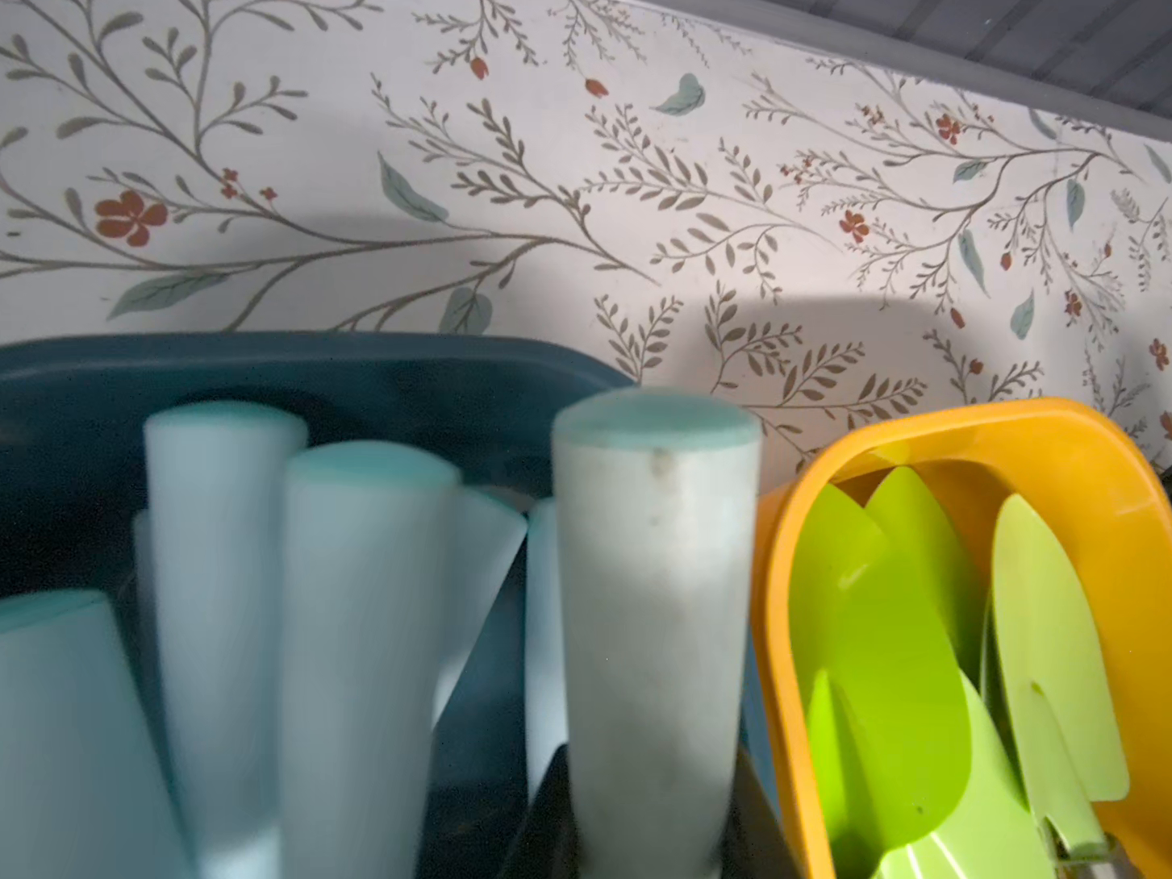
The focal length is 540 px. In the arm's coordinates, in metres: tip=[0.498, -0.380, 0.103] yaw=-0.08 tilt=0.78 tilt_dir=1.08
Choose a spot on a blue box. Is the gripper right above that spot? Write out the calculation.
Blue box: at (123, 374)
Where the gripper would land: (644, 769)
Error right in the picture ≈ -0.089 m
Error up in the picture ≈ 0.062 m
Picture right, in the arm's axes = (cos(yaw), sin(yaw)) = (cos(-0.08), sin(-0.08)) = (0.997, -0.080)
Picture up, in the arm's axes = (-sin(yaw), cos(yaw)) = (0.080, 0.997)
Move = error right × picture right + error up × picture up = -0.089 × (0.997, -0.080) + 0.062 × (0.080, 0.997) = (-0.084, 0.069) m
New position = tip + move = (0.498, -0.380) + (-0.084, 0.069) = (0.414, -0.311) m
Length of the move = √((-0.084)² + 0.069²) = 0.109 m
Lined up (within 0.02 m)? 0.109 ≥ 0.02, so no
